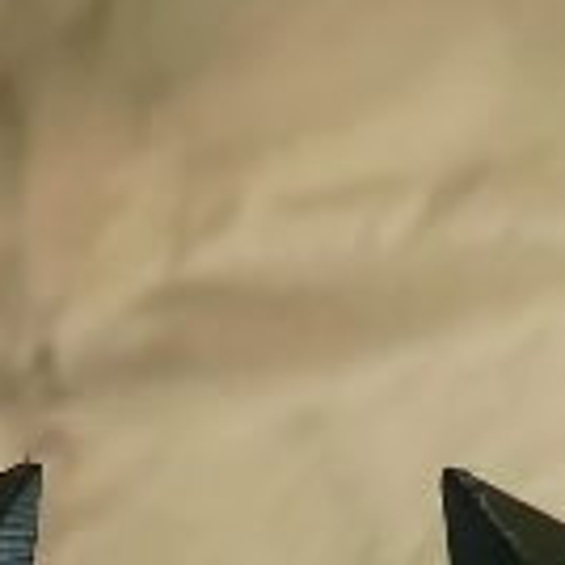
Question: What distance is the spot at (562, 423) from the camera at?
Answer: The estimated depth of the spot at (562, 423) from the camera is 30.3 cm.

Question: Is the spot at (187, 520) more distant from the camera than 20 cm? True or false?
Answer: True.

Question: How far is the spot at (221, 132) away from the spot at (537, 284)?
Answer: The direct distance between the spot at (221, 132) and the spot at (537, 284) works out to 10.6 cm.

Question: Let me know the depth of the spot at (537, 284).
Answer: From the viewpoint of this photo, the spot at (537, 284) is 26.3 cm away.

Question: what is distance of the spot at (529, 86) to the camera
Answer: The range from the camera to the spot at (529, 86) is 22.5 cm.

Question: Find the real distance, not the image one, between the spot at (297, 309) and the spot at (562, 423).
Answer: The segment joining the spot at (297, 309) and the spot at (562, 423) has a length of 11.4 cm.

